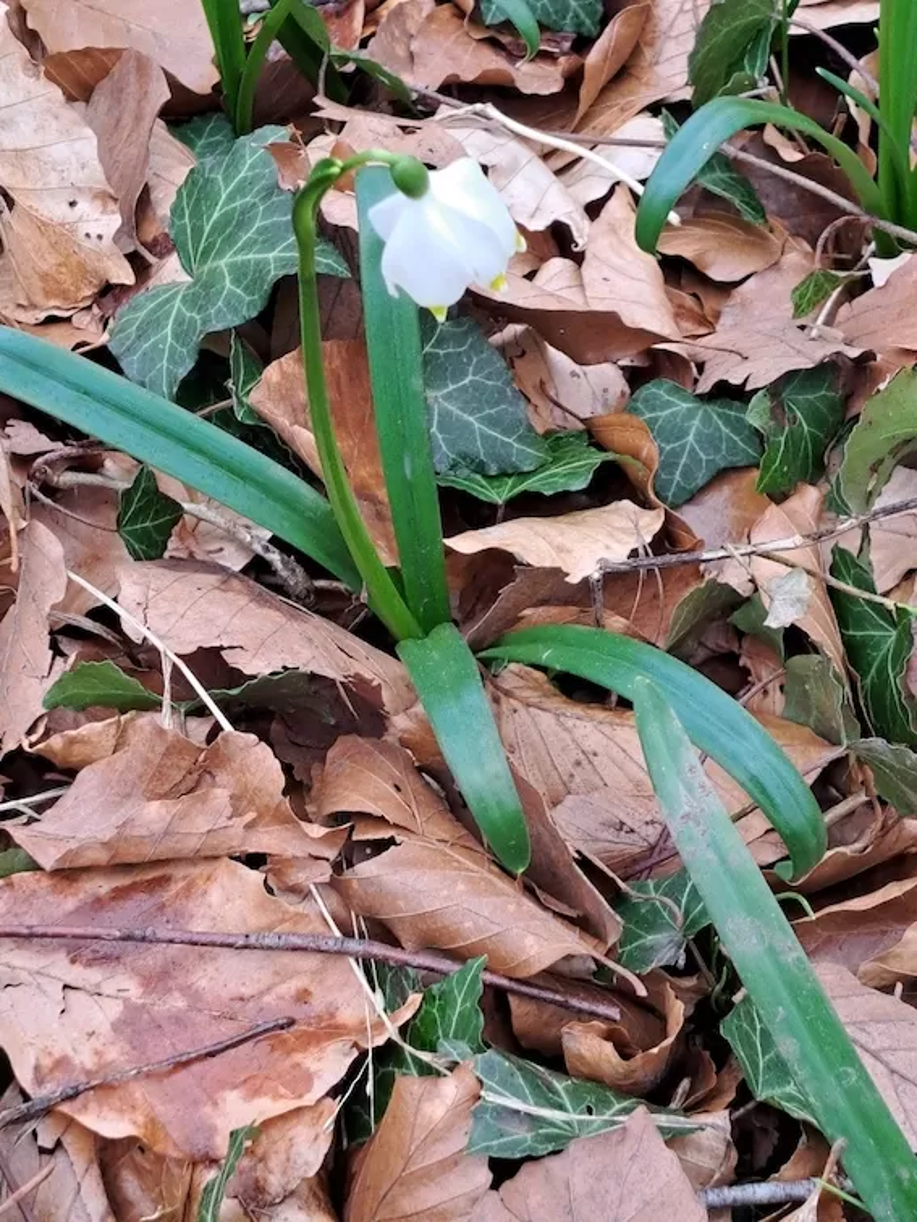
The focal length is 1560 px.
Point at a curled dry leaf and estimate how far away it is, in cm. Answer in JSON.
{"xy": [172, 805], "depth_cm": 31.5}
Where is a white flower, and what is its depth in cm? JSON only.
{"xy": [445, 236], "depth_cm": 25.2}
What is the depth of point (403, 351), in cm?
32.7
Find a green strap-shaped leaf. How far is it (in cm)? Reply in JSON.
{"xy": [694, 715], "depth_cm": 31.1}
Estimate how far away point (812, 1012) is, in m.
0.272
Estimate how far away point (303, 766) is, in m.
0.349
